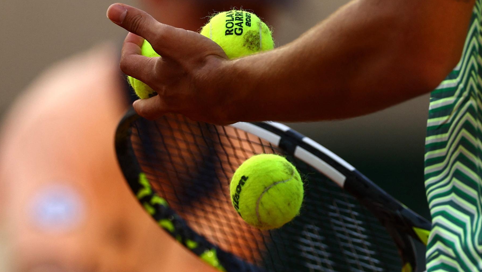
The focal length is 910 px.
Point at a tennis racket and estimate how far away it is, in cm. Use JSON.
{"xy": [295, 252], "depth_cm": 93.7}
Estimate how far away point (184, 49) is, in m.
0.587
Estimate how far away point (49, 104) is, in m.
1.050
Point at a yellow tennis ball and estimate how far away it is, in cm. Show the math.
Position in the image: (267, 191)
Edge pixels: (253, 156), (279, 226)
Size in pixels = sqrt((279 - 253)**2 + (226 - 156)**2) = 75 px
Actual size ~ 6.4 cm
Depth = focal length * actual size / size in pixels = 910 * 6.4 / 75 = 77.7 cm
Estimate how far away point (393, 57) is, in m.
0.527
